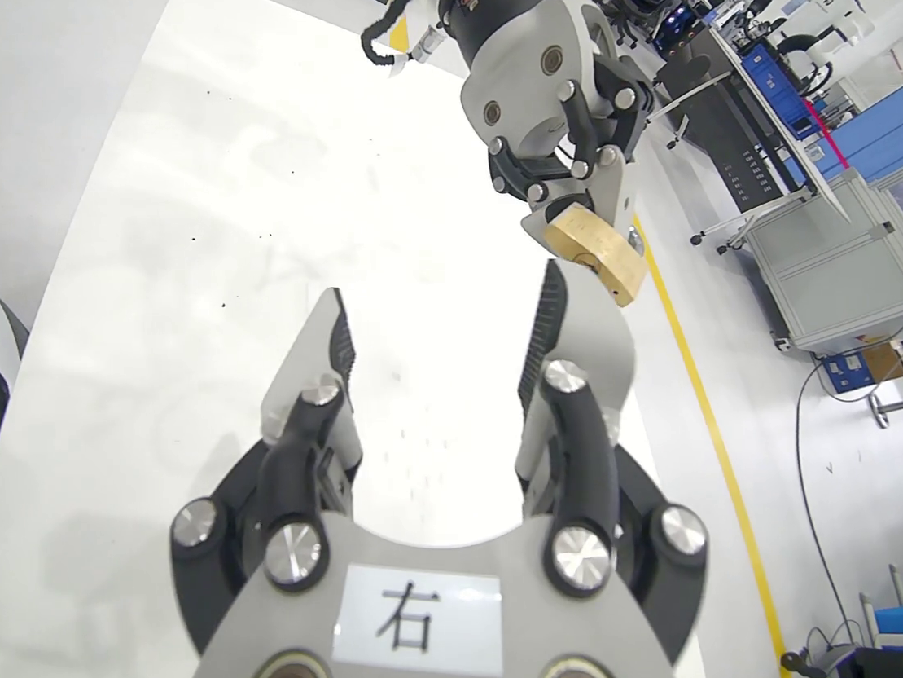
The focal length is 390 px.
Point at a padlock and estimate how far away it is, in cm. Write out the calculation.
Pixel: (598, 250)
Endpoints: (555, 217), (641, 286)
Apparent size = √((641 − 555)² + (286 − 217)²) = 110 px
True size ≈ 4.7 cm
Depth = focal length × true size ÷ apparent size = 390 × 4.7 ÷ 110 = 16.7 cm
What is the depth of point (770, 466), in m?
1.824
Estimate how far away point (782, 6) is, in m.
2.899
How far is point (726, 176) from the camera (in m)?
2.415
